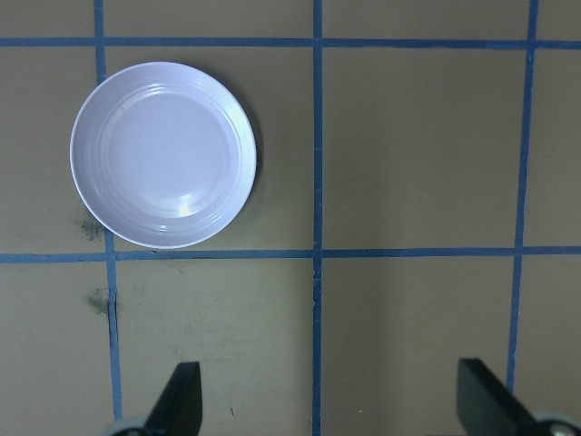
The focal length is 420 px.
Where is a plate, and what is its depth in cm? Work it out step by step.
Position in the image: (163, 154)
Opposite edges: (144, 63), (181, 247)
Size in pixels = √((181 − 144)² + (247 − 63)²) = 188 px
Real size ≈ 20.0 cm
Distance = focal length × real size / size in pixels = 420 × 20.0 / 188 = 44.7 cm
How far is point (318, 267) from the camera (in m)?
0.495
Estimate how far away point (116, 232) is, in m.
0.458
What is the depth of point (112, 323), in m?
0.494
